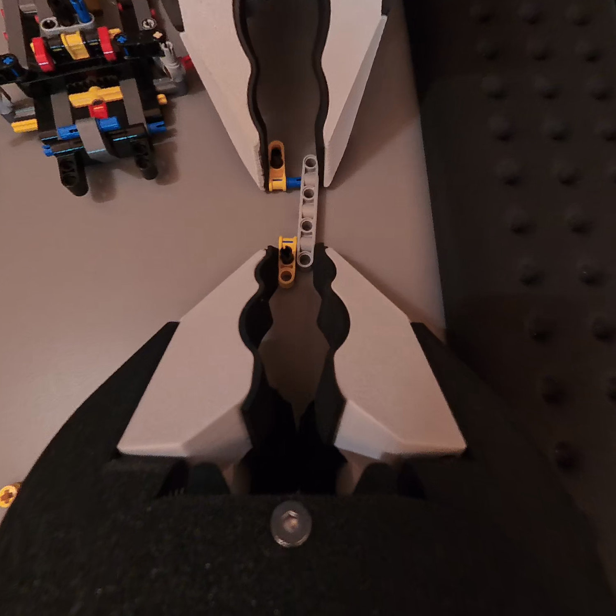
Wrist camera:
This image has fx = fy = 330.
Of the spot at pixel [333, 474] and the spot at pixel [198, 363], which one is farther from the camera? the spot at pixel [333, 474]
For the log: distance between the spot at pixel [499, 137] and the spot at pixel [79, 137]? 18.2 centimeters
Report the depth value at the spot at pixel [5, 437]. 13.2 centimeters
